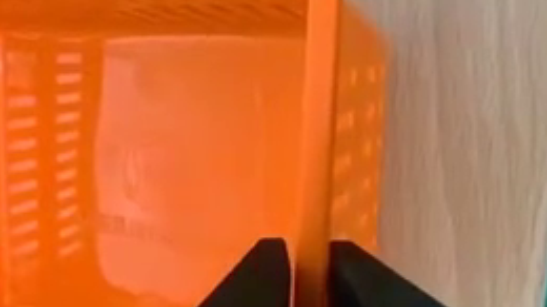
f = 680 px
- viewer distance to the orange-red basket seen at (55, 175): 20.1 cm.
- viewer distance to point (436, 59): 15.8 cm.
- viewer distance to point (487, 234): 15.9 cm.
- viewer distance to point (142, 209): 19.6 cm.
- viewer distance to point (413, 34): 15.9 cm.
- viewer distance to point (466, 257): 16.1 cm.
